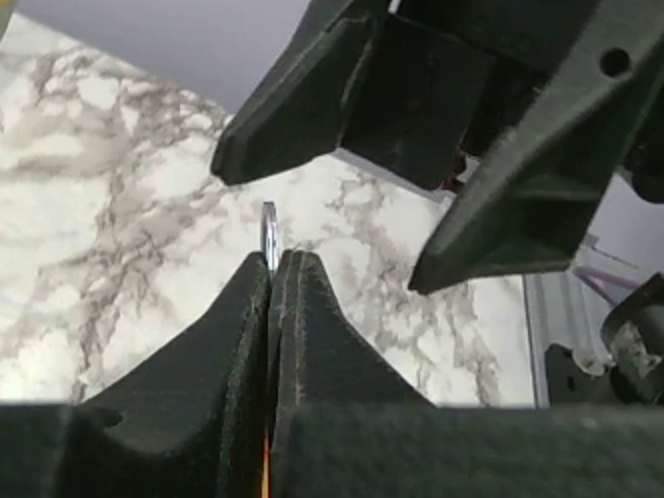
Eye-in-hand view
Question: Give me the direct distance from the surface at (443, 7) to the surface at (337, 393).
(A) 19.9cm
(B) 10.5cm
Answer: A

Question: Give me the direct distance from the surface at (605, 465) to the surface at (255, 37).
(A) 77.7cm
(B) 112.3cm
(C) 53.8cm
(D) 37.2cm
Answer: A

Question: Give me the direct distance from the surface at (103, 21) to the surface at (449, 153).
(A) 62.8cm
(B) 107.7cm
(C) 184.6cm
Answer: A

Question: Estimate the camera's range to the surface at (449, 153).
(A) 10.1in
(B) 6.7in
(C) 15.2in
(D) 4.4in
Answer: A

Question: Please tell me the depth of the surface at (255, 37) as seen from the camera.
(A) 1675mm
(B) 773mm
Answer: B

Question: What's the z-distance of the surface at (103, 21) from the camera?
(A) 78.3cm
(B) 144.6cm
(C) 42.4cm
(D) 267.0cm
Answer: A

